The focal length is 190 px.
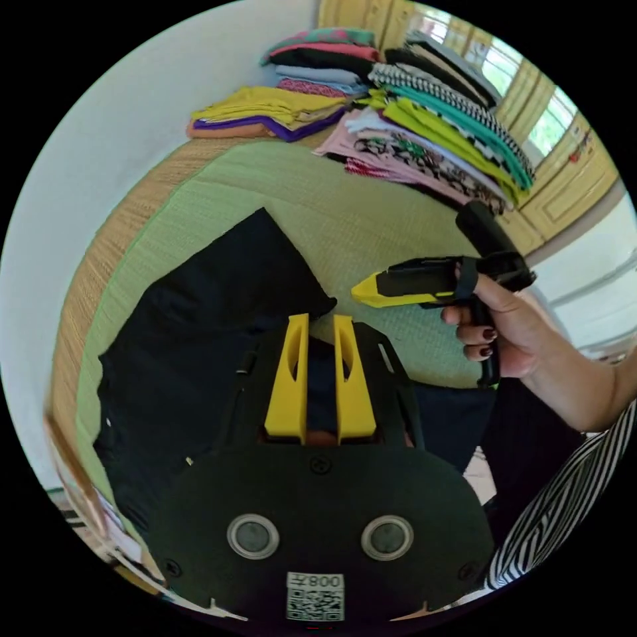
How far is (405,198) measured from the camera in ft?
1.108

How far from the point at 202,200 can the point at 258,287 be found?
0.275 meters

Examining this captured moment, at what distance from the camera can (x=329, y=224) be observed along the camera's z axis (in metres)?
0.298

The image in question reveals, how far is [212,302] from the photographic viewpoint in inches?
9.67

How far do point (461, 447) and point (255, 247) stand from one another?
0.464 metres

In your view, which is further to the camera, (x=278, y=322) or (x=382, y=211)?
(x=382, y=211)

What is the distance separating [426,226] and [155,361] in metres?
0.549

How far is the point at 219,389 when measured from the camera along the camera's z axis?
0.218 metres

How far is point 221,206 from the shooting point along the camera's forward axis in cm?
29.7

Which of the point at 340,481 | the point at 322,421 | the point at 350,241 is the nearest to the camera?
the point at 340,481

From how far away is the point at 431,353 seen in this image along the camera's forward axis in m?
0.251

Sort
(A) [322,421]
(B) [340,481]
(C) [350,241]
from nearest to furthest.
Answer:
(B) [340,481] → (A) [322,421] → (C) [350,241]

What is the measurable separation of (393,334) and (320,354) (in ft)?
0.357

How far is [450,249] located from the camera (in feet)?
1.014

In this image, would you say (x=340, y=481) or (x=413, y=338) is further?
(x=413, y=338)

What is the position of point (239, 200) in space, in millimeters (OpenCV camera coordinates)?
(-162, -247, 303)

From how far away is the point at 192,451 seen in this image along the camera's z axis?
0.640 feet

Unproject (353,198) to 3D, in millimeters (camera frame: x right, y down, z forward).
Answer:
(66, -255, 322)

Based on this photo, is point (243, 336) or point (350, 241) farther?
point (350, 241)

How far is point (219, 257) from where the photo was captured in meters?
0.265

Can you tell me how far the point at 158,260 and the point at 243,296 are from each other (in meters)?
0.218

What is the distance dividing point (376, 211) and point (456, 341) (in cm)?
27.9

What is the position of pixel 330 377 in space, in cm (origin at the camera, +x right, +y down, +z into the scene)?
(1.1, 6.6, 22.9)
